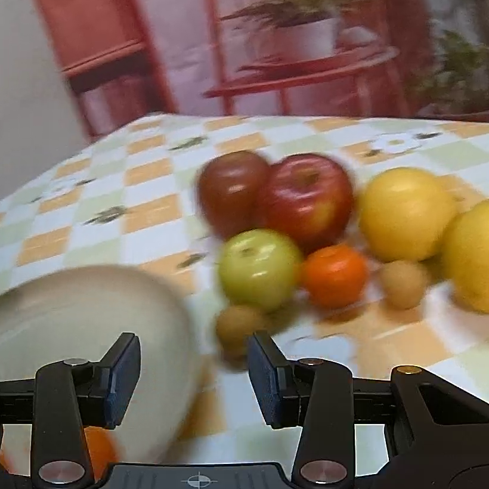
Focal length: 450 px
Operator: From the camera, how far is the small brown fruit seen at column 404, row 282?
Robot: About 20.1 centimetres
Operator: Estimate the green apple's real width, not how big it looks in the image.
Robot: About 4.3 centimetres
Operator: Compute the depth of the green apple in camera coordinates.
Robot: About 22.3 centimetres
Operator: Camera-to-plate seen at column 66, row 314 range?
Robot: About 27.8 centimetres
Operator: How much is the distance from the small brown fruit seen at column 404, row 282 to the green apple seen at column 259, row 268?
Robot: About 7.4 centimetres
